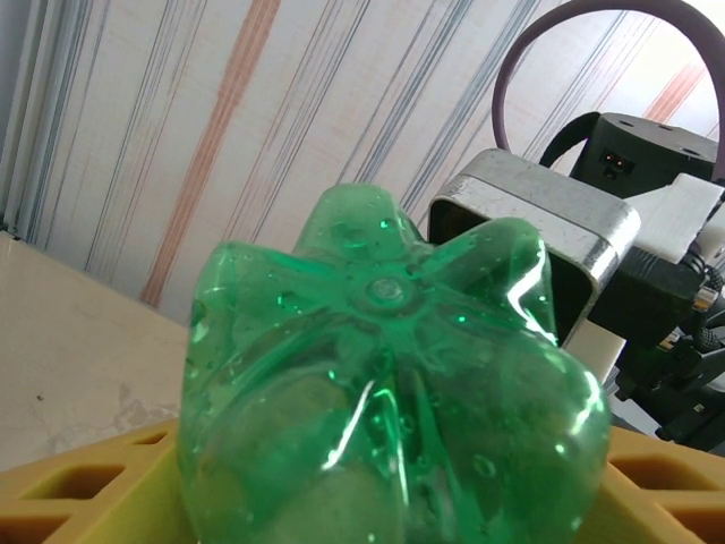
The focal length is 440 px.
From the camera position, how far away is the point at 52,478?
0.067 m

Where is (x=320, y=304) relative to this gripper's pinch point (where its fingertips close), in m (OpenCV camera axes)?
(-0.006, -0.029, -0.028)

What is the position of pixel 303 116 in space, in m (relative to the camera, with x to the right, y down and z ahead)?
(-0.078, -0.218, 0.628)

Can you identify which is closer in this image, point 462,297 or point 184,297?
point 462,297

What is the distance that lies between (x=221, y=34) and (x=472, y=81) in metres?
0.347

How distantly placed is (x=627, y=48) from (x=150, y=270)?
77.5cm

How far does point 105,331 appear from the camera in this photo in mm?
608

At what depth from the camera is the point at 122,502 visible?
2.37 inches

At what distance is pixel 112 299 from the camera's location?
0.664m

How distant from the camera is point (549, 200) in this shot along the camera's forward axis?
9.9 centimetres

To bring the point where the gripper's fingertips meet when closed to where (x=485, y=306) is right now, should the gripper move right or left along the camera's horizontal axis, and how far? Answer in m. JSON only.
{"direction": "right", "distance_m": 0.019}

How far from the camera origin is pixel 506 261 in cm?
6.9

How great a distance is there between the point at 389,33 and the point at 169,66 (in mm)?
310

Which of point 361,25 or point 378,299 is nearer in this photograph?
point 378,299

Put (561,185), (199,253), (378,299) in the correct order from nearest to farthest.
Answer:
(378,299), (561,185), (199,253)

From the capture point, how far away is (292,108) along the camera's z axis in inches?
24.61

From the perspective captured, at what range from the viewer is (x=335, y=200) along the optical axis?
81 millimetres

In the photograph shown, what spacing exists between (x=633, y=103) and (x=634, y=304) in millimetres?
619

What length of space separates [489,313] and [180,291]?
75.8 cm

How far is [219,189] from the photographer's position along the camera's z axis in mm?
679

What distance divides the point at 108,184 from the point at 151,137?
110 millimetres

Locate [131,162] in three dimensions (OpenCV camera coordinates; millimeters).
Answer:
(-347, -164, 674)

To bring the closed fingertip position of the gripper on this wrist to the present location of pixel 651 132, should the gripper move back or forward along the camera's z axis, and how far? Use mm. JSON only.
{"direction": "forward", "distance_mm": 73}

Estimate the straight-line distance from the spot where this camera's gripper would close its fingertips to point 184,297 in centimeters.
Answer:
72.6

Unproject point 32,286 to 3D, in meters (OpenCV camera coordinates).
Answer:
(-0.454, 0.024, 0.610)

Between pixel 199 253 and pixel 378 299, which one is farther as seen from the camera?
pixel 199 253

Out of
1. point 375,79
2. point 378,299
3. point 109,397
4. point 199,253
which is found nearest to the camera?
point 378,299
